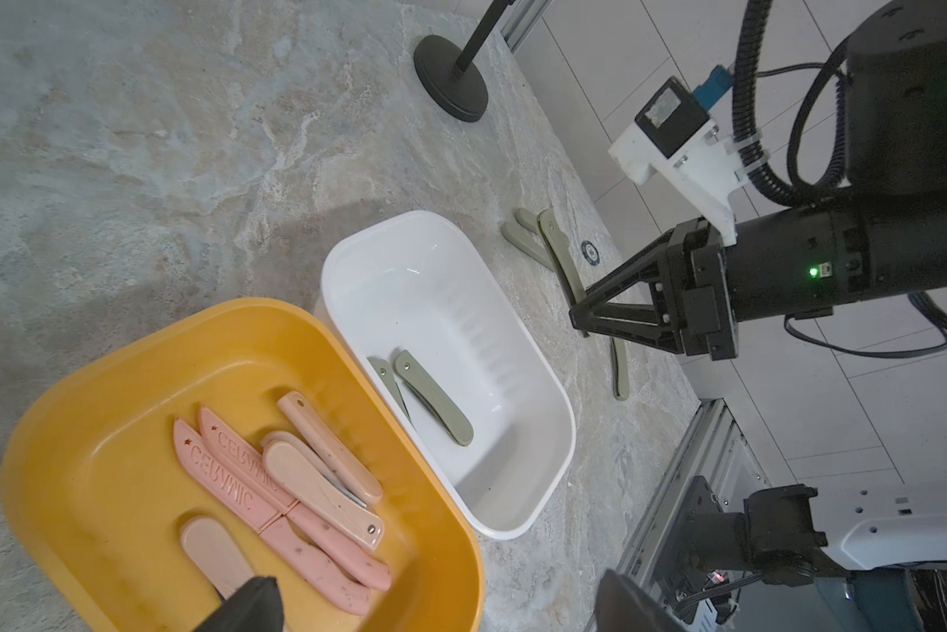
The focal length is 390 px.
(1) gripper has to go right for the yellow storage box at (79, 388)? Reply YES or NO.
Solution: NO
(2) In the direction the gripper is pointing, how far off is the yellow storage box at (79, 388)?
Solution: Around 8.9 cm forward.
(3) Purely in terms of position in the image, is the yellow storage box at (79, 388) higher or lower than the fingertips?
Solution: The yellow storage box at (79, 388) is higher in the image.
